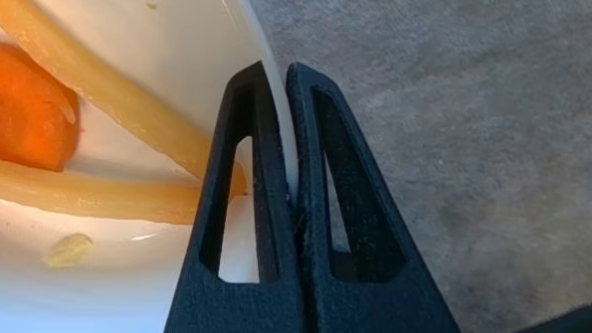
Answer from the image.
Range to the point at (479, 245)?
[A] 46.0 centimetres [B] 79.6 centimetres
[B] 79.6 centimetres
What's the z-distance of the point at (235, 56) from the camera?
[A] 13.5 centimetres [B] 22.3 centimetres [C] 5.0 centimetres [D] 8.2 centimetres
[A] 13.5 centimetres
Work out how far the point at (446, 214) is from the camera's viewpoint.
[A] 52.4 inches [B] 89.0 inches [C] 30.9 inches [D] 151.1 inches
[C] 30.9 inches
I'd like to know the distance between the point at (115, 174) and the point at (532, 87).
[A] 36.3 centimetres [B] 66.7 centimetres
[B] 66.7 centimetres
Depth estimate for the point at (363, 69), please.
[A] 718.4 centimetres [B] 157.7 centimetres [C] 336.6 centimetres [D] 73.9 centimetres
[D] 73.9 centimetres
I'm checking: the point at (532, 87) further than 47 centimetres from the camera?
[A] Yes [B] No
[A] Yes
